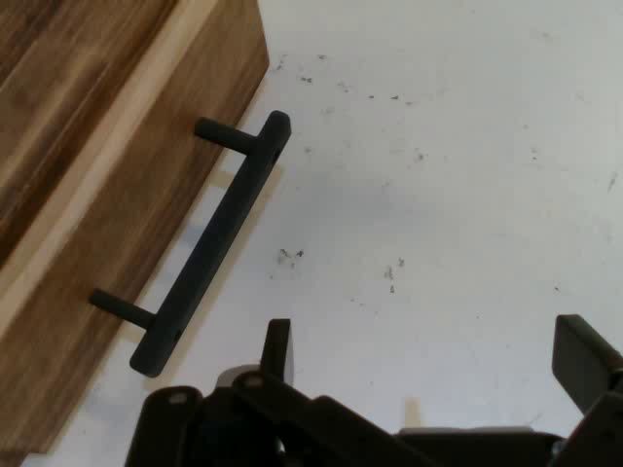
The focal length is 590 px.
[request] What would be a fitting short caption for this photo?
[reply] Gripper near a wooden drawer
[request] From where this photo was taken, how far away is pixel x=250, y=164 in cm? Number only.
[reply] 35.9
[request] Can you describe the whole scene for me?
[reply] A wooden piece with a black bar handle sits at the left, over a pale surface scattered with small dark marks. Parts of a black gripper reach in from the bottom and right edges of the view.
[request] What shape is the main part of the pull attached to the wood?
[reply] It is a long, straight bar.
